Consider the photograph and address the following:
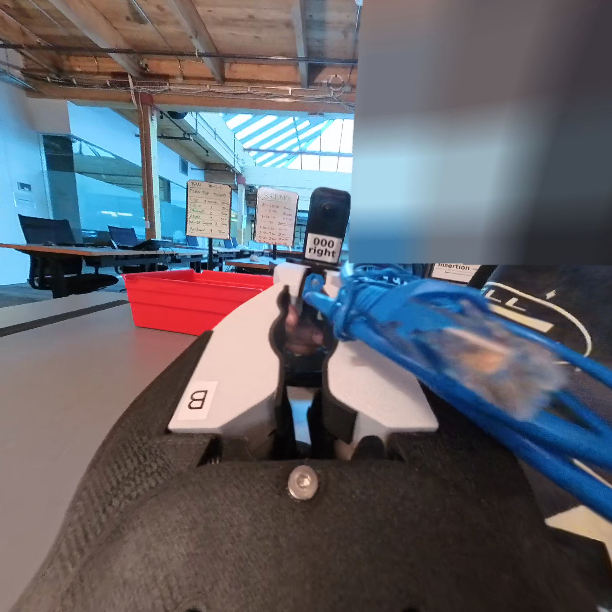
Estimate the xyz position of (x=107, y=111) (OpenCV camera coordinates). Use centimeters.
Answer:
(-363.6, -356.6, 469.7)

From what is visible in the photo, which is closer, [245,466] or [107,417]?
[245,466]

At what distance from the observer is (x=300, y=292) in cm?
17.1

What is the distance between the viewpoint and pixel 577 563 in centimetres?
10.9

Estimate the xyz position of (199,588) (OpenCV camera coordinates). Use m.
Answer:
(-0.016, 0.042, 0.038)

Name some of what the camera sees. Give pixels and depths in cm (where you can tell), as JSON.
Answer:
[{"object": "red bin", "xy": [199, 298], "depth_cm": 45.5}, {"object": "bundled blue ethernet cord", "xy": [381, 314]}]

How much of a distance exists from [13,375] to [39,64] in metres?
6.039

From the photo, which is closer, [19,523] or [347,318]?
[347,318]

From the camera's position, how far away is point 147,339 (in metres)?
0.449

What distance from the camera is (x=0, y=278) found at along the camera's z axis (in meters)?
3.825

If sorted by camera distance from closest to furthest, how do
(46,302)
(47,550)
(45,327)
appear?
(47,550)
(45,327)
(46,302)

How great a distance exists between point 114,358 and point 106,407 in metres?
0.133

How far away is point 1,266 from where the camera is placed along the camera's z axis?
12.590 feet

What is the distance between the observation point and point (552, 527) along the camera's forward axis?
123mm

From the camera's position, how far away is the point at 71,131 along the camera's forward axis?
412.6 cm

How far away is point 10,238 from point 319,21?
531.1 cm

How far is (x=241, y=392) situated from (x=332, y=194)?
246 mm

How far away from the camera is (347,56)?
344.2 centimetres
